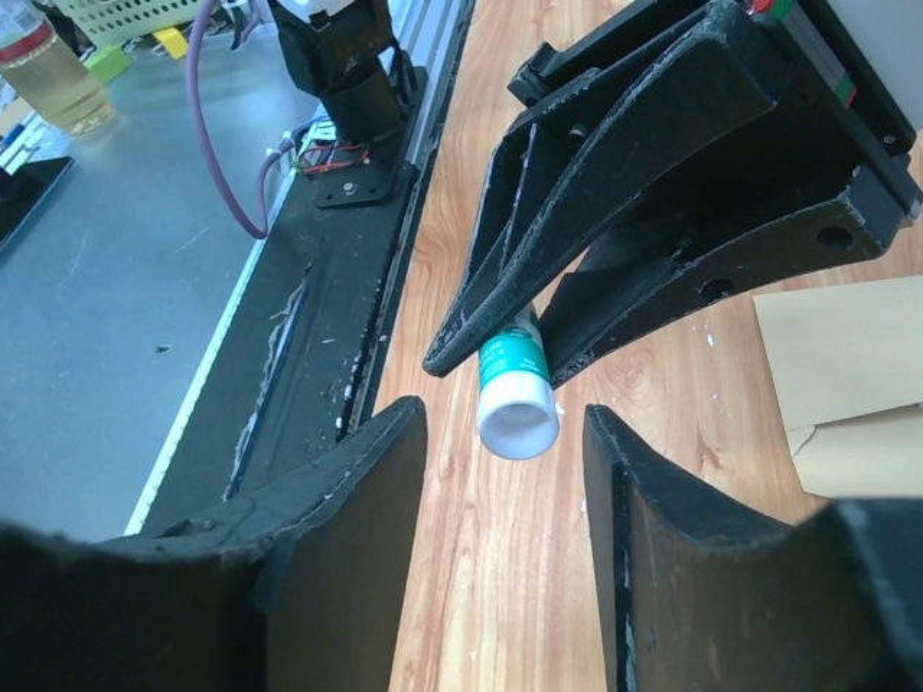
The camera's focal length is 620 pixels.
Operator: Which way is the envelope at (x=891, y=345), left or right of the gripper jaws?
Robot: right
Operator: How far ahead along the tool axis is the envelope at (x=891, y=345) from the TCP in cm?
Robot: 13.4
Operator: For this image, determine the depth of the glue stick at (x=518, y=418). Give it in cm.
Robot: 14.9
